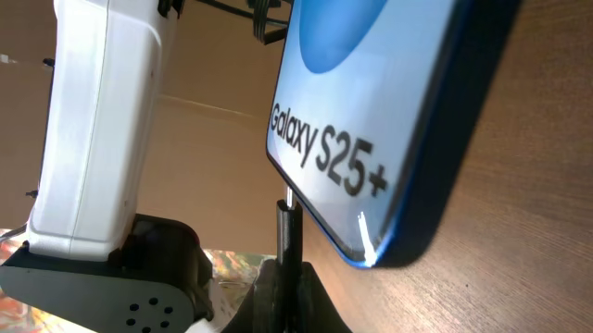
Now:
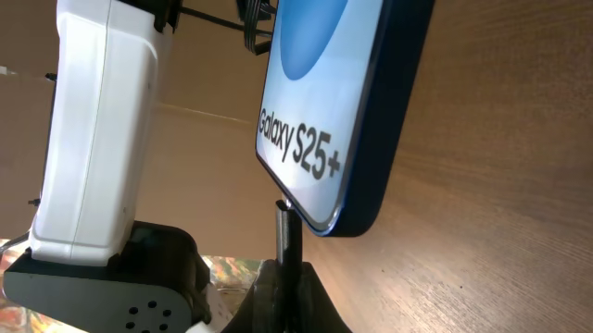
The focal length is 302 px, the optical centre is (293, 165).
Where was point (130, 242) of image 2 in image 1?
[131, 236]
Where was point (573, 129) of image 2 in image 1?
[589, 126]
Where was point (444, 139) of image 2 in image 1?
hidden
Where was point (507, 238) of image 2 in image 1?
[516, 236]
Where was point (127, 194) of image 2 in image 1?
[130, 186]
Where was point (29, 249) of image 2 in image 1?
[26, 242]
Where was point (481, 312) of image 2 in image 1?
[487, 311]
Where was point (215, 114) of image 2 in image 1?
[217, 106]
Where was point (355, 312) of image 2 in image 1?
[356, 308]
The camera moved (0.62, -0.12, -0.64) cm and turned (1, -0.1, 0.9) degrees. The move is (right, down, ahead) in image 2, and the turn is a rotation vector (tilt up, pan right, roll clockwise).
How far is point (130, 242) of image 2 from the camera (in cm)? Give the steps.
Same point in image 1: (131, 236)
Lens distortion: small
Without the rotation = (131, 236) rotated by (-1, 0.1, -0.9) degrees = (132, 244)
Parallax in x = 132 − 130 = 2 px, too small to triangulate
Estimated depth ≈ 25.6 cm
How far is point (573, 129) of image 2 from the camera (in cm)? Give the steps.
Same point in image 1: (589, 126)
Lens distortion: small
Without the rotation = (589, 126) rotated by (-1, 0.1, -0.9) degrees = (589, 127)
Parallax in x = 589 − 573 = 16 px
Pixels from centre = 589 − 293 = 296 px
Depth = (focal length × move right − pixels from centre × move ahead) / parallax = (302 × 0.62 − 296 × (-0.64)) / 16 = (187.24 − (-189.44)) / 16 = 376.68 / 16 = 23.5 cm
